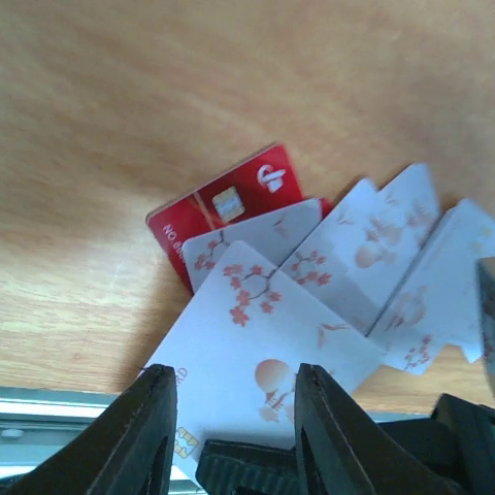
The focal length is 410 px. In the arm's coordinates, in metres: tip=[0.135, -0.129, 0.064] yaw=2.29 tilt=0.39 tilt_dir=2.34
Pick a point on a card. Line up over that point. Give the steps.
Card: pixel (237, 345)
Going straight down, the gripper lands at: (175, 277)
Offset right in the image ≈ 0.019 m
Offset up in the image ≈ -0.026 m
Image right, in the arm's axes = (cos(yaw), sin(yaw)) = (cos(2.29), sin(2.29)) = (-0.659, 0.752)
Image up, in the arm's axes = (-sin(yaw), cos(yaw)) = (-0.752, -0.659)
Move = offset right × image right + offset up × image up = 0.019 × (-0.659, 0.752) + (-0.026) × (-0.752, -0.659) = (0.007, 0.031) m
Target = tip + move = (0.135, -0.129) + (0.007, 0.031) = (0.142, -0.098) m
Length of the move = √(0.007² + 0.031²) = 0.032 m
Lined up already (within 0.02 m)? 0.032 ≥ 0.02, so no
